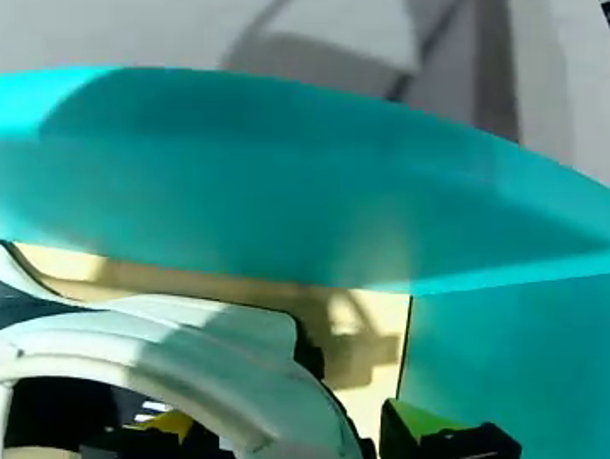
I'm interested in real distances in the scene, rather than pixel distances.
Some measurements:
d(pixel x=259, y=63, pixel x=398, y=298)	14.4 centimetres
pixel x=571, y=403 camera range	6.6 centimetres
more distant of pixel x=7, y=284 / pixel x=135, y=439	pixel x=7, y=284
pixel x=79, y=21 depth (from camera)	16.7 centimetres
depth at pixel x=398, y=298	17.3 centimetres
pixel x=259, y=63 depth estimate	18.1 centimetres
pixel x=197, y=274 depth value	15.9 centimetres
